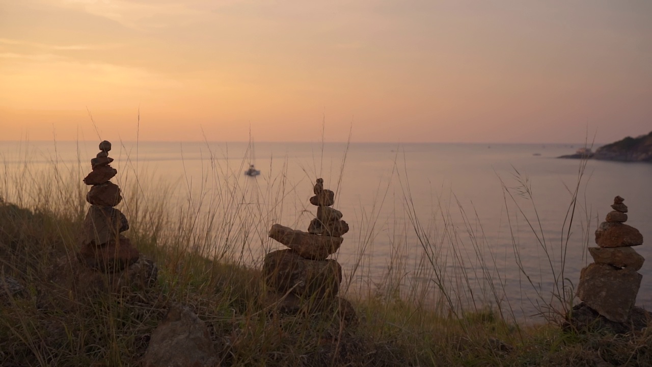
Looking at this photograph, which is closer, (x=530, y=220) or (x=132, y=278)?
(x=132, y=278)

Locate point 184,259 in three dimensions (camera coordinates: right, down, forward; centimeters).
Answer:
(-127, 68, 437)

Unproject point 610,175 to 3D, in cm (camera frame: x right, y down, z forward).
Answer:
(2018, -59, 3444)

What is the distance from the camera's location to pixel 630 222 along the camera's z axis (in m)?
15.1

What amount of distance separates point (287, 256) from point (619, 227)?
2.58 metres

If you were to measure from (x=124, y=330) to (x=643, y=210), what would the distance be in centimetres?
1978

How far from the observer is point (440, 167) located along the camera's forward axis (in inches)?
1886

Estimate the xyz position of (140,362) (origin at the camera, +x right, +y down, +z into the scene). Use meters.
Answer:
(-1.11, 1.07, 2.91)

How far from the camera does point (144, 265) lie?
3477 millimetres

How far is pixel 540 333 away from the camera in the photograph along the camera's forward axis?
4.09 meters

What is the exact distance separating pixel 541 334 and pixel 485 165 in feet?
161

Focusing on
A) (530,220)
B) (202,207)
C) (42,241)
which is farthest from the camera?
(530,220)

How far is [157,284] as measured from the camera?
3.58 m

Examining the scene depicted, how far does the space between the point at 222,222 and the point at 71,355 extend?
1717 millimetres

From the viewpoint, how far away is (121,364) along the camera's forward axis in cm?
286

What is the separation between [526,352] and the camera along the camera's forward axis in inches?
142

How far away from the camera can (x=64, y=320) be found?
125 inches

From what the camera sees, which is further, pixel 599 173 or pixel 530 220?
pixel 599 173

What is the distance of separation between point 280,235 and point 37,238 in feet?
9.34

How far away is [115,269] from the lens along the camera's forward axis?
3371 millimetres

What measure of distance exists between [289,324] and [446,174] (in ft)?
116

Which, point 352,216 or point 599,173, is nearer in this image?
point 352,216

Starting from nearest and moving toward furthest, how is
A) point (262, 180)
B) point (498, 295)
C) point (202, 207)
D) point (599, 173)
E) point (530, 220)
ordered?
point (498, 295)
point (202, 207)
point (530, 220)
point (262, 180)
point (599, 173)
